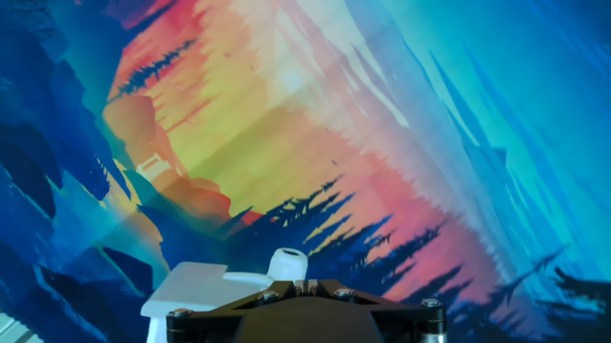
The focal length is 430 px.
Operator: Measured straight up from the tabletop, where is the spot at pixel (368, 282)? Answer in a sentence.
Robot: It's 0.0 centimetres up.
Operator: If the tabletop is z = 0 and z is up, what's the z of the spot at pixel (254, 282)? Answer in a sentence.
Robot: It's 13.3 centimetres up.
